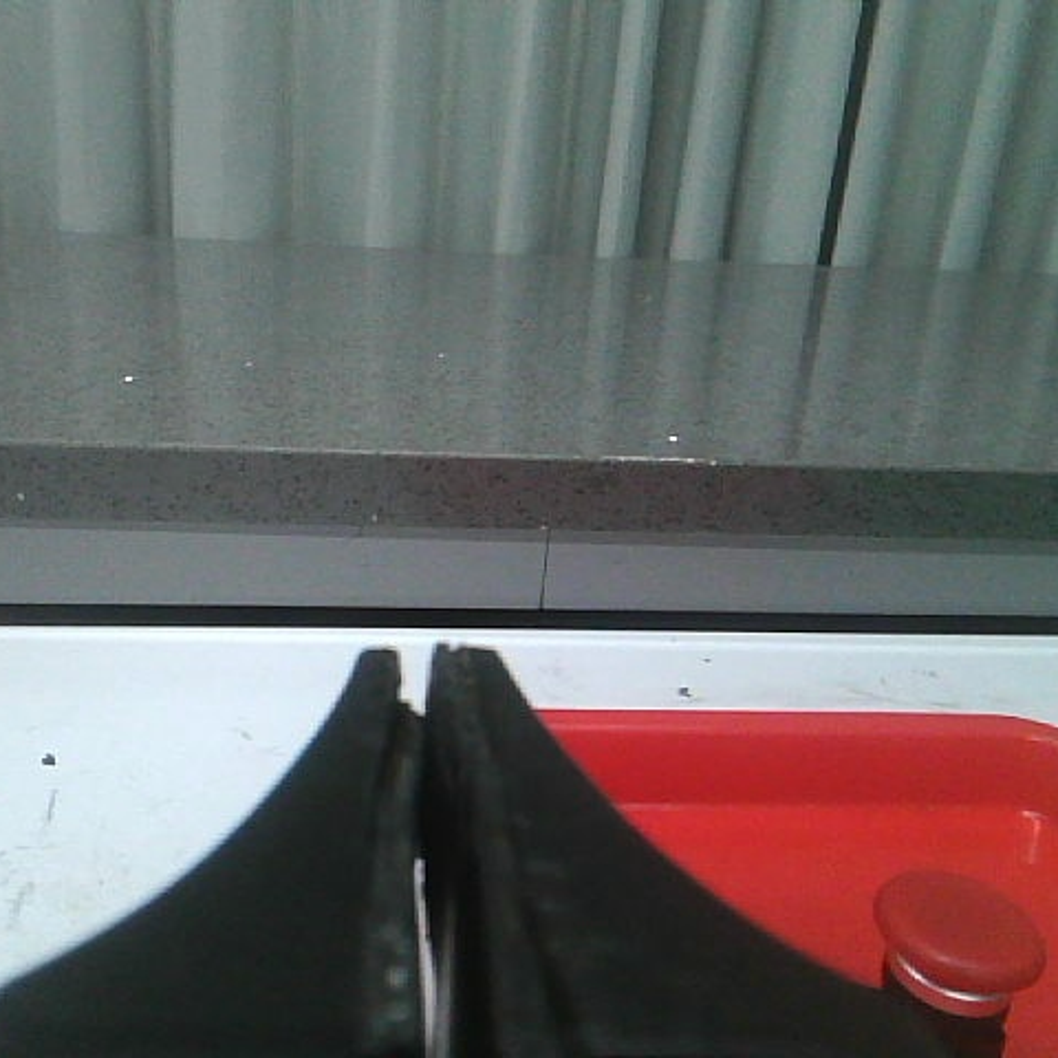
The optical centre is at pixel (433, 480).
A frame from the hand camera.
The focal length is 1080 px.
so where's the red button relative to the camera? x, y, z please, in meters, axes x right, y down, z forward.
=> 0.126, 0.110, 0.258
